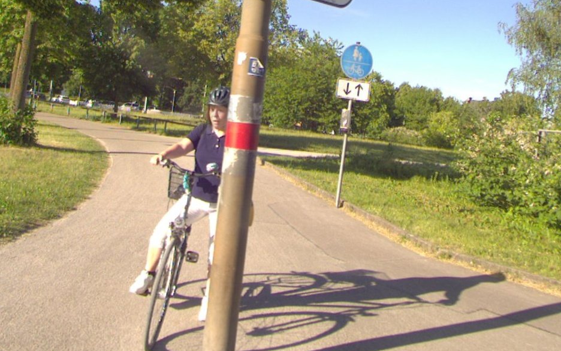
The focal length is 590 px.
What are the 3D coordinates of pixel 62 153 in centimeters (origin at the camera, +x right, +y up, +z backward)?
(-529, 53, -1428)

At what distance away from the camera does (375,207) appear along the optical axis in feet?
34.7

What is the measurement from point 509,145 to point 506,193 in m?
2.31

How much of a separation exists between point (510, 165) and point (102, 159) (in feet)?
31.2

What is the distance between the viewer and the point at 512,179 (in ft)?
42.2

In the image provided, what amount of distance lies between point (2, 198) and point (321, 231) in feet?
14.0

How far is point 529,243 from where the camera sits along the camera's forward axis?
30.2ft

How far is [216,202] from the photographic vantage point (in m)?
4.33

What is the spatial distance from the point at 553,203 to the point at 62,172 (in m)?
9.13

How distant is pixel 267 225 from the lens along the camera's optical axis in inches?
331

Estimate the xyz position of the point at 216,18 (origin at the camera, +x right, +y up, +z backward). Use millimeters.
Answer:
(-2669, 6350, -24338)

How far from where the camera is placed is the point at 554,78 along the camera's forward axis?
108 feet

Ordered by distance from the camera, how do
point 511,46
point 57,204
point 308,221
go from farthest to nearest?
point 511,46, point 308,221, point 57,204

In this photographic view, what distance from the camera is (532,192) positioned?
11111 mm

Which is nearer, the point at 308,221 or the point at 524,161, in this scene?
the point at 308,221

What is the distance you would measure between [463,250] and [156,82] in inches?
1193

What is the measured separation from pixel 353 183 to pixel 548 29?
23.4 m

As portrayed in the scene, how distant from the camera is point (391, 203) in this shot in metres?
11.6

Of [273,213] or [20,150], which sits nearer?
[273,213]

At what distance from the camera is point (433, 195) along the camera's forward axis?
15068 mm

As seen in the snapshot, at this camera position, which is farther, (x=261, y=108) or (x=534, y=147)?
(x=534, y=147)

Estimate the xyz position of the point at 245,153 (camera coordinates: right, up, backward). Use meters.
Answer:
(-0.22, 0.13, -3.60)

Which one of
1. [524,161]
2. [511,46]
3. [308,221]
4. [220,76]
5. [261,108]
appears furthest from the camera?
[511,46]
